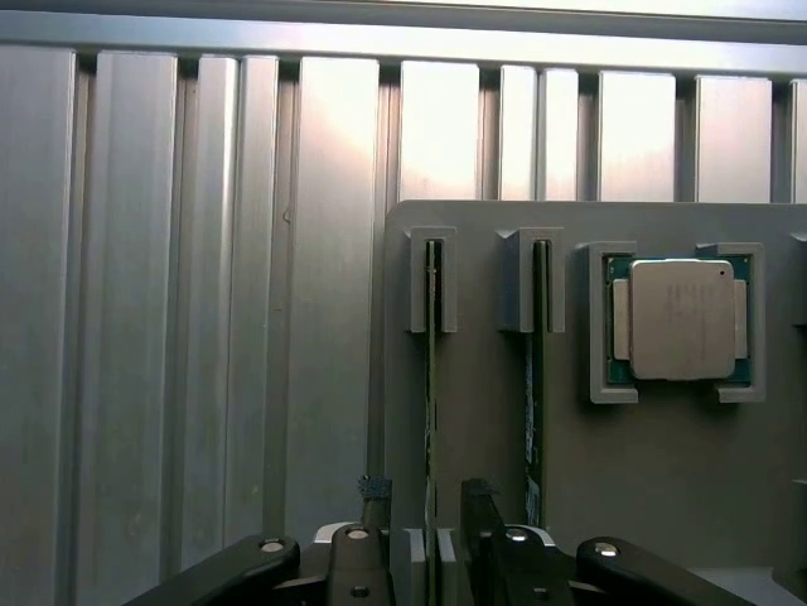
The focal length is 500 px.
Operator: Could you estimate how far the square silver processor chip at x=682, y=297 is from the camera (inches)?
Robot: Somewhere near 6.9 inches.
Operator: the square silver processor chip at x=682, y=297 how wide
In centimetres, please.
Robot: Looks like 3.8 centimetres.
